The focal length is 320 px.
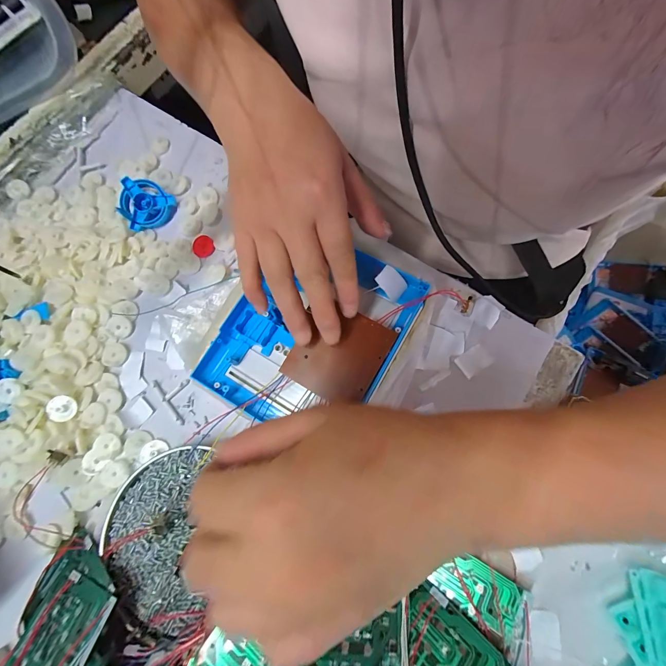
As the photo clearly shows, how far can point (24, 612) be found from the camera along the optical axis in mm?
253

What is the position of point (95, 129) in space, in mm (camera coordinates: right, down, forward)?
(-291, -249, 391)

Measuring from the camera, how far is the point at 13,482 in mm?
276

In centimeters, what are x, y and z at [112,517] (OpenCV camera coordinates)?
(-17.5, 14.8, 25.0)

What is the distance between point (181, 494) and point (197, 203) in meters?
0.29

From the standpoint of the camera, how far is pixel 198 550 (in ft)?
0.41

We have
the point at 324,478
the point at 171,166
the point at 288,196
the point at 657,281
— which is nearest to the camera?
the point at 324,478

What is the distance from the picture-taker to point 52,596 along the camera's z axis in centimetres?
23.4

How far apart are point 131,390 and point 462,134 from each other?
0.34m

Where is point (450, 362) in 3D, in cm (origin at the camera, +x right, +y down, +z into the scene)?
(10.5, 2.7, 27.8)

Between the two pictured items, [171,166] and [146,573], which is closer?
[146,573]

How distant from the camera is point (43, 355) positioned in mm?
298

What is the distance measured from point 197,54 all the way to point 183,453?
291 millimetres

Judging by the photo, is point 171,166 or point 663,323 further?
point 663,323

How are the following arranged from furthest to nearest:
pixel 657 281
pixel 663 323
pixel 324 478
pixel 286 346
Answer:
pixel 657 281, pixel 663 323, pixel 286 346, pixel 324 478

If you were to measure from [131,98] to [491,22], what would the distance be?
1.408 ft

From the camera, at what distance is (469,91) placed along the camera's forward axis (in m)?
0.18

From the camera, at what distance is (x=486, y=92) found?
0.18 metres

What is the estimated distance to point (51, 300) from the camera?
313 millimetres

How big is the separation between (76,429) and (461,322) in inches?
14.31

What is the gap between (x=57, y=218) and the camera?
0.36m

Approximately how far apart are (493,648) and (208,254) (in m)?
0.39

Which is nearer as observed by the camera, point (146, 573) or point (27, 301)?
point (146, 573)
